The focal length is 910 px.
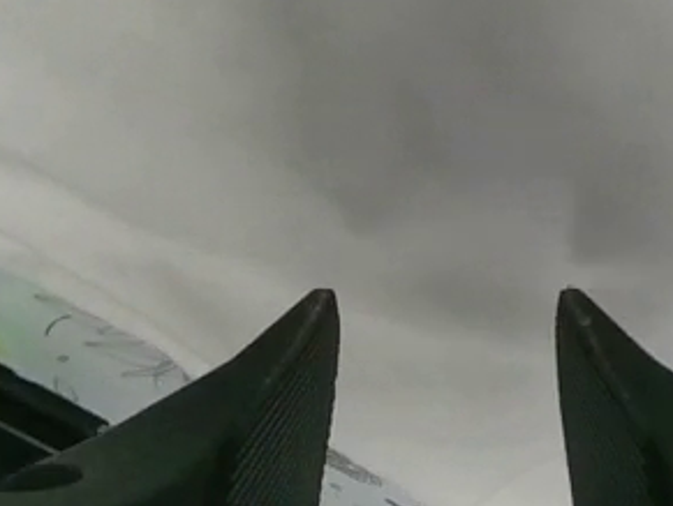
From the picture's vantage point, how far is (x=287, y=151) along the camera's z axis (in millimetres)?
154

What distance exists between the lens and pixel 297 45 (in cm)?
13.7

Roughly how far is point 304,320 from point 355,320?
0.197 feet

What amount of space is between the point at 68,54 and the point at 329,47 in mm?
44

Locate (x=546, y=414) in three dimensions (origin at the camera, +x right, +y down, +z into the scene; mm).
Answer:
(46, 35, 196)

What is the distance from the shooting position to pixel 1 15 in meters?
0.147

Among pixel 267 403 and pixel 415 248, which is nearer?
pixel 267 403

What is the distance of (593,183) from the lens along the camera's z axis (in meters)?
0.143

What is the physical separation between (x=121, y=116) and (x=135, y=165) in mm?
11

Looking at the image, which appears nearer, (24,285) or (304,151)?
(304,151)

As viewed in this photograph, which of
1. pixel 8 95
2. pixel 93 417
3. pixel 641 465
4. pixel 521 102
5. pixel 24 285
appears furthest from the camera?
pixel 93 417

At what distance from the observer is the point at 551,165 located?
0.142 m

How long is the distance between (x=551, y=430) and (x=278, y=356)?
10.8cm

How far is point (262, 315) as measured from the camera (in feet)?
0.630

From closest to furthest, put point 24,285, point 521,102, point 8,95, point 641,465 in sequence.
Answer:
point 641,465 < point 521,102 < point 8,95 < point 24,285

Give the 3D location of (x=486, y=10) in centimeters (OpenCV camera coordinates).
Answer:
(2.1, -3.4, 12.3)

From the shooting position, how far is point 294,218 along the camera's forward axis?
0.167m

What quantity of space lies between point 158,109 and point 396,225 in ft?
0.147

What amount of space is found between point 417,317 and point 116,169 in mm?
63

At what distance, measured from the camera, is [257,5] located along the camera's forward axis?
0.436ft

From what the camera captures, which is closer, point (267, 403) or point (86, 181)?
point (267, 403)

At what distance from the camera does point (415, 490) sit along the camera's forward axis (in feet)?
0.773

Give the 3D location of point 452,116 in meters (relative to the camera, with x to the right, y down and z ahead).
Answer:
(0.018, -0.021, 0.140)
